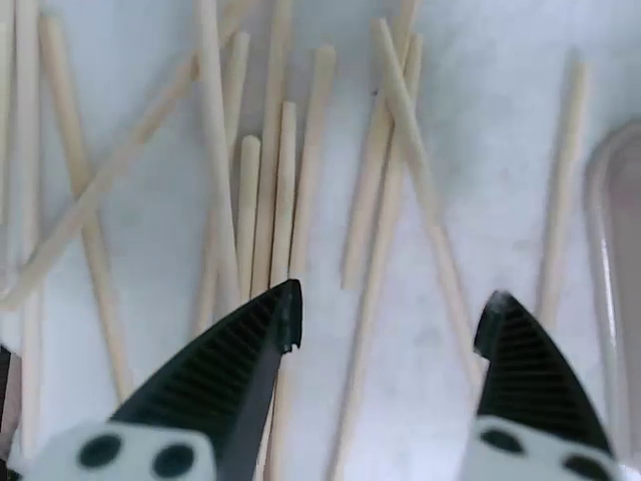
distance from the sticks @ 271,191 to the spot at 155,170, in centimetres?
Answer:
That's roughly 3.9 centimetres.
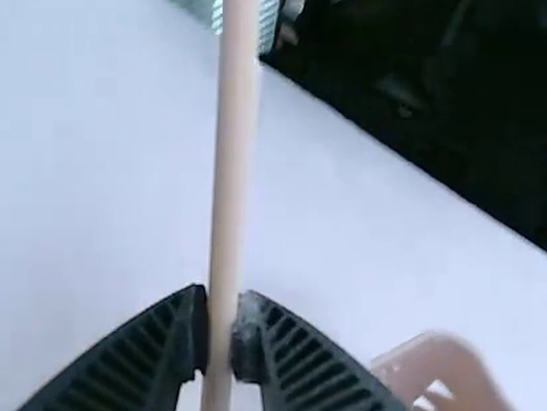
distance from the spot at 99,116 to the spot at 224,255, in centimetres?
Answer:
That's roughly 44.8 centimetres.
